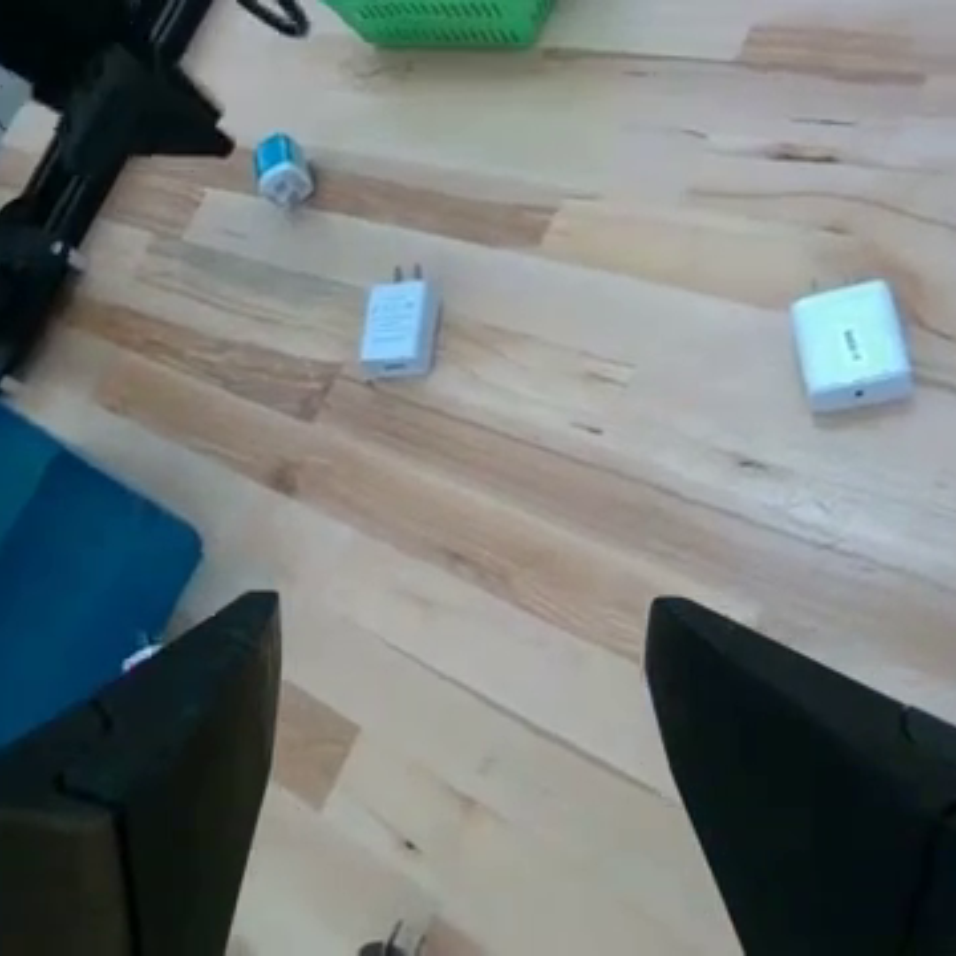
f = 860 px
The gripper tips — how far from the small white plug-like cube at pixel <848, 330> in centimeters? Round it.
approximately 32 cm
